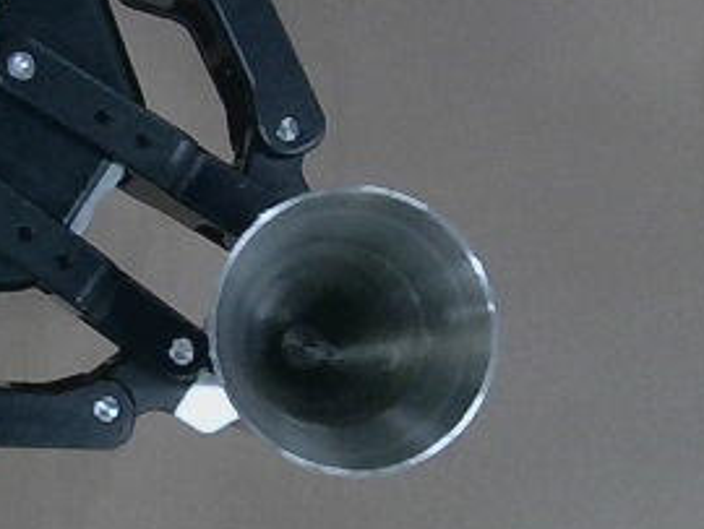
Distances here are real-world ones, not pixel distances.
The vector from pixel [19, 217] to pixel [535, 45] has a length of 285 mm.
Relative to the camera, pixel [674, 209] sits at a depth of 463 mm.
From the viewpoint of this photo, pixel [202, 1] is 243 mm away.
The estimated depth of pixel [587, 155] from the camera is 464 mm.
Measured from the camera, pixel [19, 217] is 228 mm away.
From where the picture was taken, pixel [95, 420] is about 234 mm away.
